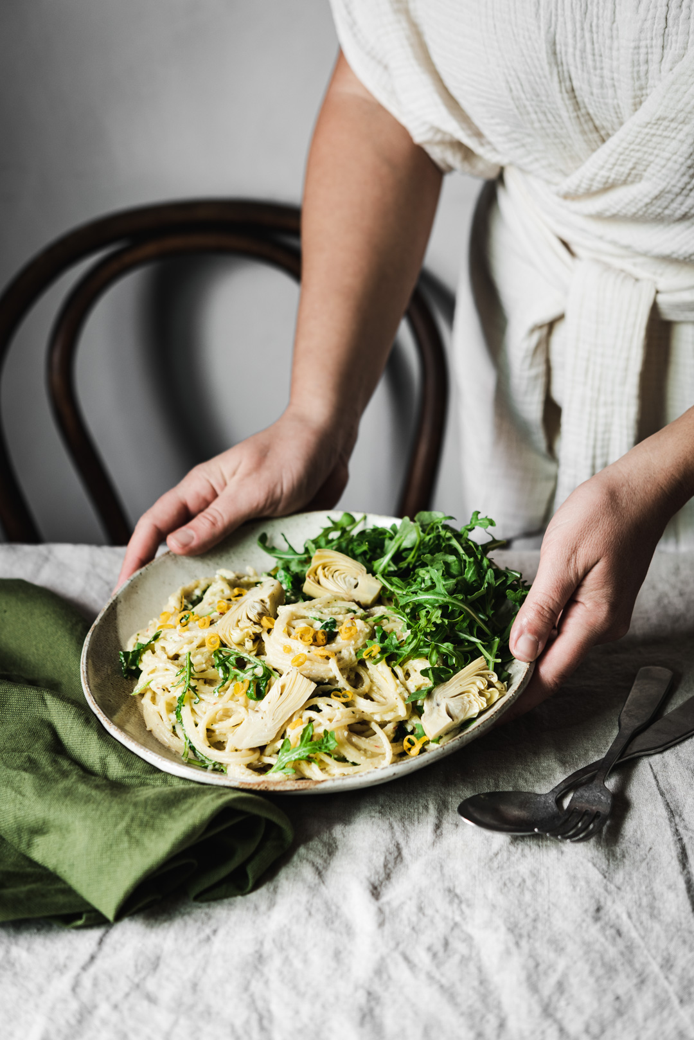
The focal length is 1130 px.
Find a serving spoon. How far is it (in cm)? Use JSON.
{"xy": [549, 803], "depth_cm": 67.1}
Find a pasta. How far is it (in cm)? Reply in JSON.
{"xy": [299, 673], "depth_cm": 69.6}
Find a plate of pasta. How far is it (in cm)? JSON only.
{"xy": [310, 652], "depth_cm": 71.0}
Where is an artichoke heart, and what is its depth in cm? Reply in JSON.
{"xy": [273, 711], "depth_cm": 67.6}
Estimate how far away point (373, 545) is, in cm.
85.8
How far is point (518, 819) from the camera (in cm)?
65.9
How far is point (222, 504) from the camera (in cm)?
88.4
